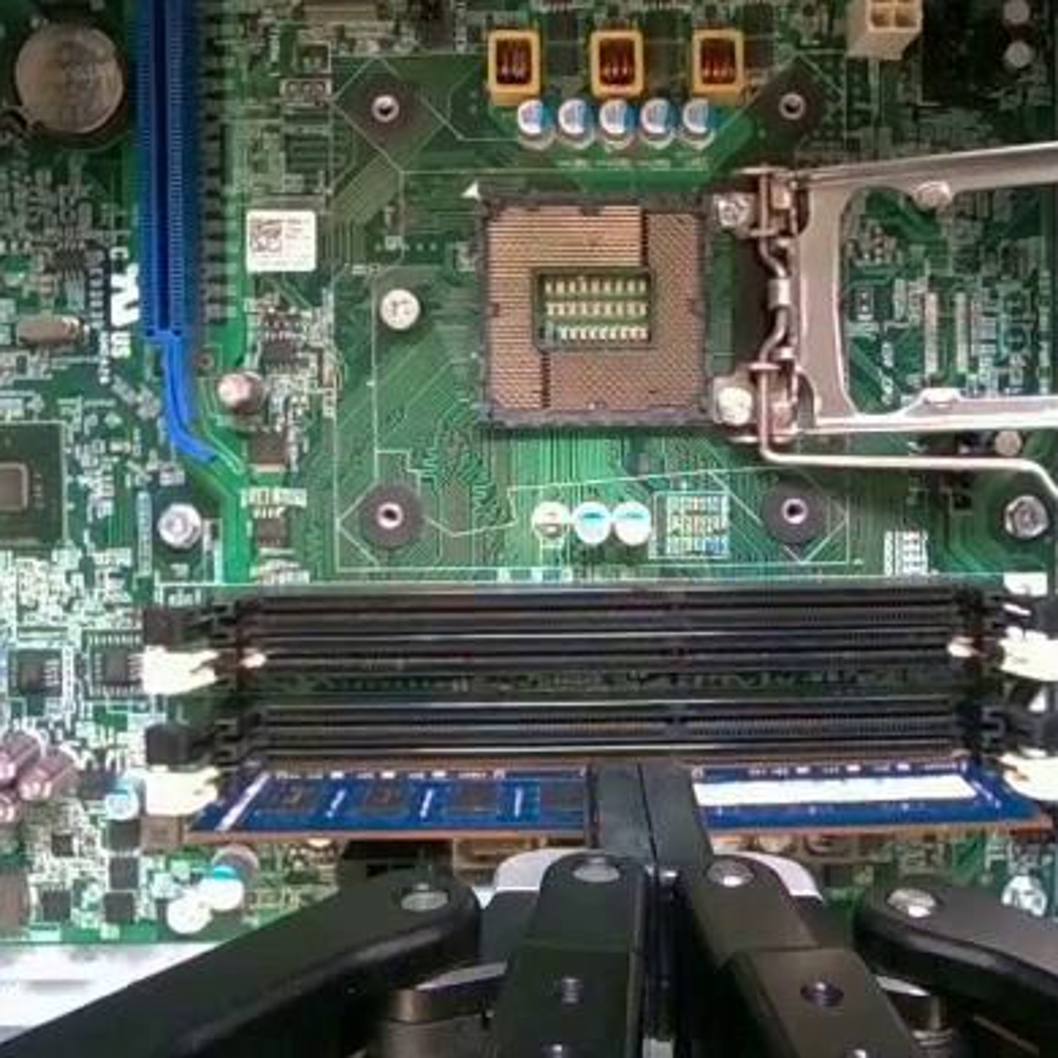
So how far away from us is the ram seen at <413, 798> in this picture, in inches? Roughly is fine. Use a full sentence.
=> The ram seen at <413, 798> has a depth from the camera of 7 in.
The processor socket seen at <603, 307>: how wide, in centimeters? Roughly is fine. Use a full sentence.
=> From the image, the width of the processor socket seen at <603, 307> is estimated at 4 cm.
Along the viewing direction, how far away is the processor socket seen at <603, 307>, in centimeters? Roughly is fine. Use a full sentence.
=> The range from the camera to the processor socket seen at <603, 307> is 20 cm.
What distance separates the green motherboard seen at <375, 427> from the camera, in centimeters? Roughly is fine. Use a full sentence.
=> Looking through the camera, the green motherboard seen at <375, 427> is about 20 cm away.
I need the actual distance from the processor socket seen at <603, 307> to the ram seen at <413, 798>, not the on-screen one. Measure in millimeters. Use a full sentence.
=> Measured in 3D, the distance from the processor socket seen at <603, 307> to the ram seen at <413, 798> is 93 mm.
